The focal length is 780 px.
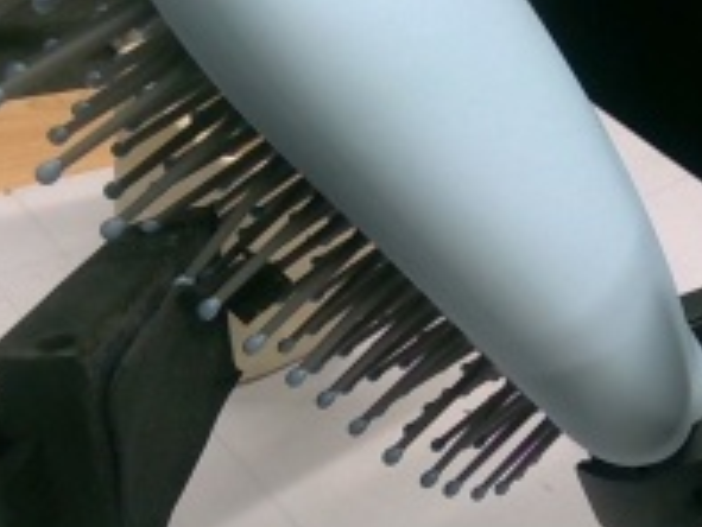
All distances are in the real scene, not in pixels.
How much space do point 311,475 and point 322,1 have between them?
0.729 ft

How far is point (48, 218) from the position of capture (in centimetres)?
36.5

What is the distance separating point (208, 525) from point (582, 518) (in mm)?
143

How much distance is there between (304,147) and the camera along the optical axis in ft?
0.330

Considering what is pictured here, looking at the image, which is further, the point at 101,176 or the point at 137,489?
the point at 101,176

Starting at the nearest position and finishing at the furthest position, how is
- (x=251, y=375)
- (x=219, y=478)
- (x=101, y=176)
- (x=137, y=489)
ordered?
1. (x=137, y=489)
2. (x=219, y=478)
3. (x=251, y=375)
4. (x=101, y=176)

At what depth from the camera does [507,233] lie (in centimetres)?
10.3

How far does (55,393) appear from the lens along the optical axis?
77mm

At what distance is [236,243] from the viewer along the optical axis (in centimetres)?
10.2

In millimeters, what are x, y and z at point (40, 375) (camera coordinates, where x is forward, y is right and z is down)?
(76, -29, 11)

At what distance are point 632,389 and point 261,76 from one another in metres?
0.068

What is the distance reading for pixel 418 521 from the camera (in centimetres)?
28.0

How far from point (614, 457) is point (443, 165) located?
0.056 meters

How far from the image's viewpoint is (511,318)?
10.8cm

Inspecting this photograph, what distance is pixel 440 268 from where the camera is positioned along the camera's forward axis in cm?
10.7

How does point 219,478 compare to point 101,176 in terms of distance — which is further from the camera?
point 101,176

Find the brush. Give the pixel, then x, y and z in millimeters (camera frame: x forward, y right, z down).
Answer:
(440, 112), at (99, 12, -19)

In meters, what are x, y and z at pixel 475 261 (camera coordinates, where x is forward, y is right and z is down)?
(0.105, 0.017, 0.000)

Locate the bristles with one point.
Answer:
(279, 272)
